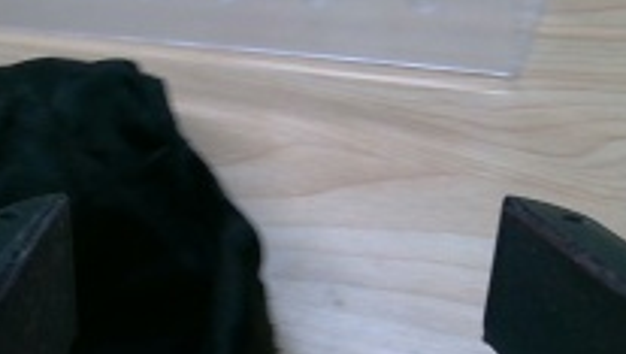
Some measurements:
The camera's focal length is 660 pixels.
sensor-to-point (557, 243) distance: 9 centimeters
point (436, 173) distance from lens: 22 centimeters
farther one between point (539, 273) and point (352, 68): Point (352, 68)
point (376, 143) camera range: 23 centimeters
